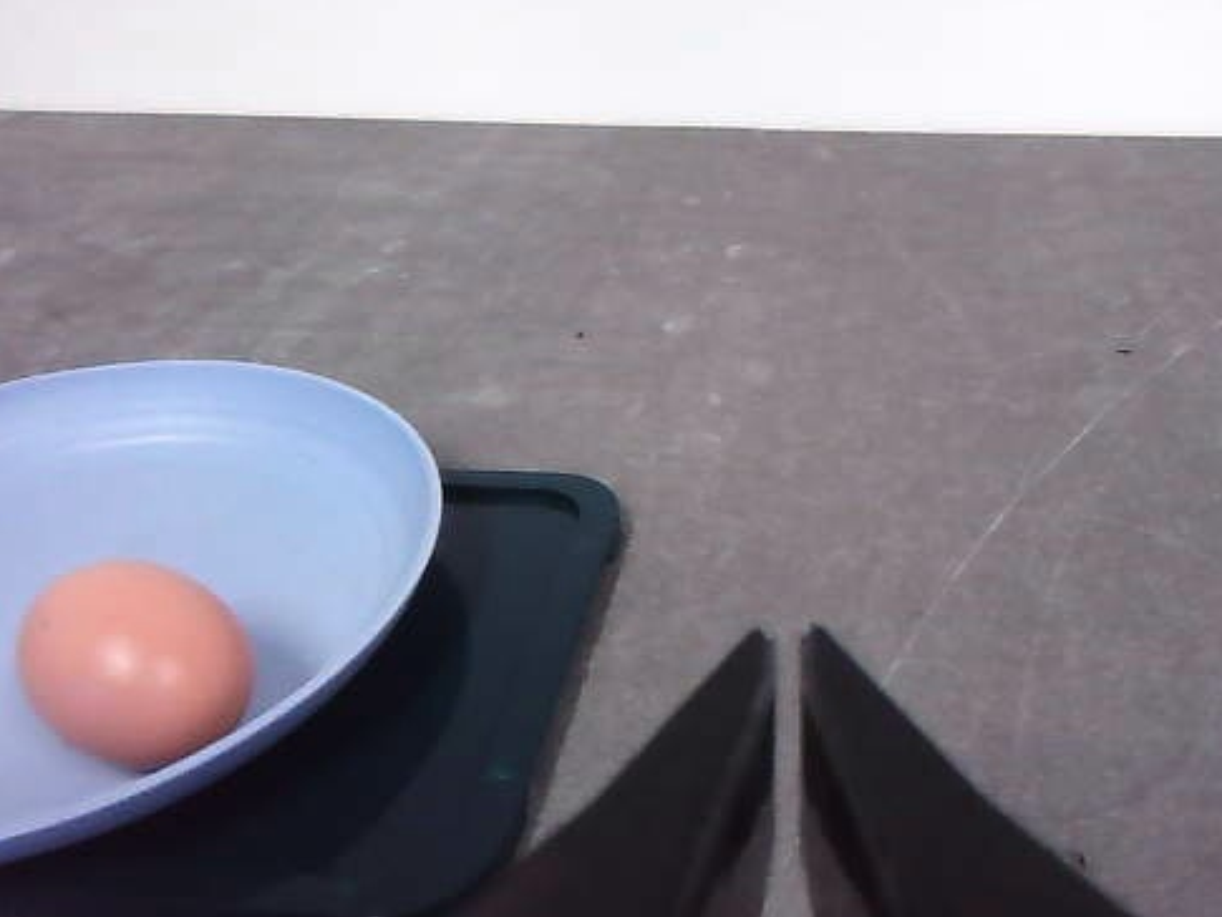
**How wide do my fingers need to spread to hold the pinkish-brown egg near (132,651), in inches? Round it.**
2 inches

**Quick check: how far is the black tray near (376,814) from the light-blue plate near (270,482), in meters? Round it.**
0.14 meters

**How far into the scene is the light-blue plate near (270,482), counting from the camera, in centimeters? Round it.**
36 centimeters

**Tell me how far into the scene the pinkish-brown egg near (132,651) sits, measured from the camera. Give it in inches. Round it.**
10 inches

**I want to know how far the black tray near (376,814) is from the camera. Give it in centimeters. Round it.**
27 centimeters

